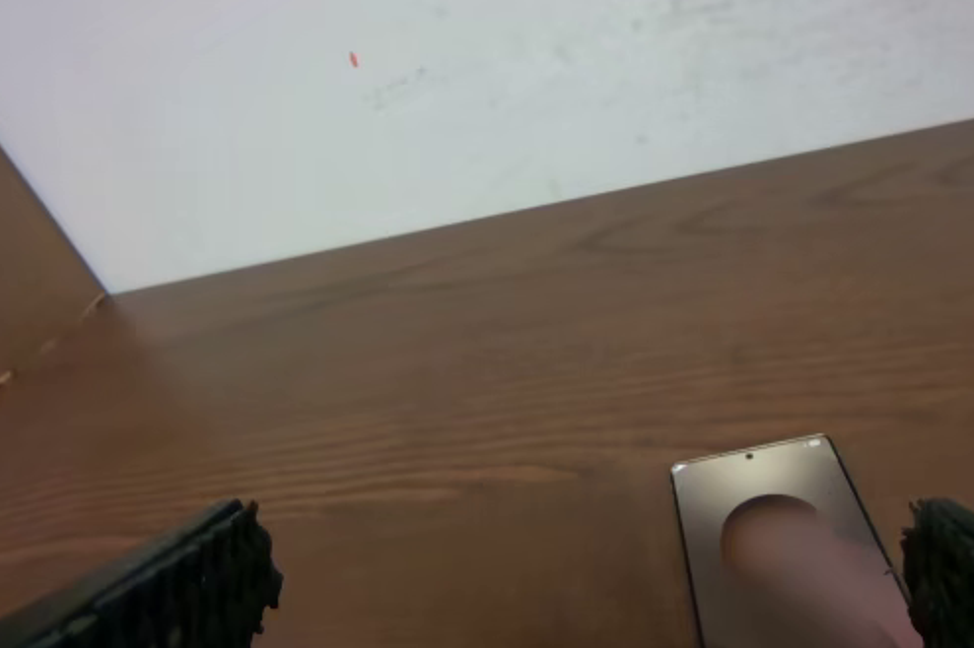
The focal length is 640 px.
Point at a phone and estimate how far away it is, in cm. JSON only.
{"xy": [799, 597], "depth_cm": 24.6}
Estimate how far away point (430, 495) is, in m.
0.33
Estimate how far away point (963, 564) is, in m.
0.08
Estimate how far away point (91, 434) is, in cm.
44.7
